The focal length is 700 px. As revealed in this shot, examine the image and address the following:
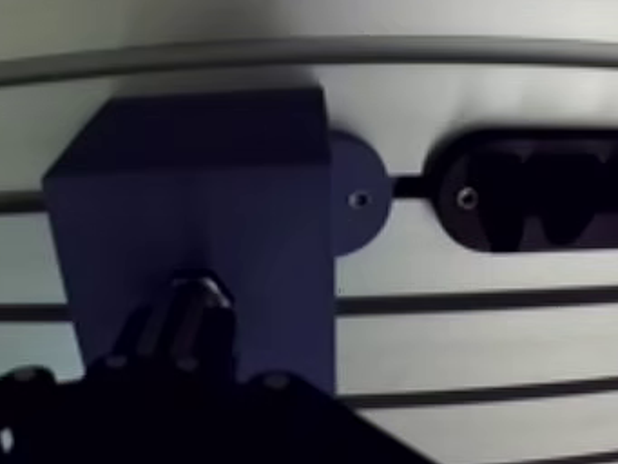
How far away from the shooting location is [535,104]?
0.233 meters

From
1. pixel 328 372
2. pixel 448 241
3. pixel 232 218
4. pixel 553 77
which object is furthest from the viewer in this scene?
pixel 448 241

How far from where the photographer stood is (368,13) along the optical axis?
21.8cm

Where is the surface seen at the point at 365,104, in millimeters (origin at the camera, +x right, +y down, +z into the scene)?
(19, -43, 234)

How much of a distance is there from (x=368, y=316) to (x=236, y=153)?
0.117 metres

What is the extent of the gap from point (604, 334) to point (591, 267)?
36mm

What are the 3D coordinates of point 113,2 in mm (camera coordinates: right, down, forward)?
(-65, -76, 215)

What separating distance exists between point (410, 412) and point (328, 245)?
14.7cm

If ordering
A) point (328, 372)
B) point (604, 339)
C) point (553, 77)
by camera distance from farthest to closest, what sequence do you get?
point (604, 339) → point (553, 77) → point (328, 372)

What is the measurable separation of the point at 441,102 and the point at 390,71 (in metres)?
0.021

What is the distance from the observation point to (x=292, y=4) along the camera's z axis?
0.217 meters

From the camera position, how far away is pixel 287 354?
193 millimetres

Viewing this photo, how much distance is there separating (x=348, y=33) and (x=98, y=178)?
9.8 cm

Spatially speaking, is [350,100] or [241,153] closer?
[241,153]

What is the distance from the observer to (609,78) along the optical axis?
8.97 inches

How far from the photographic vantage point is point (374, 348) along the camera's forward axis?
0.280 m

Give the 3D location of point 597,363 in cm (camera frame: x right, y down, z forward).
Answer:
(12.8, 5.8, 28.6)

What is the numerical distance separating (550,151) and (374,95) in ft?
0.212

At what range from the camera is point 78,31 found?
0.219m

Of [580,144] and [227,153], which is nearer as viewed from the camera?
[227,153]

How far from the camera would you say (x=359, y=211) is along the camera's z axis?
0.788 feet

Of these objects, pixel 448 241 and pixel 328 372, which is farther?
pixel 448 241

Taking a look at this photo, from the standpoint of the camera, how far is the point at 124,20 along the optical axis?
0.218 metres
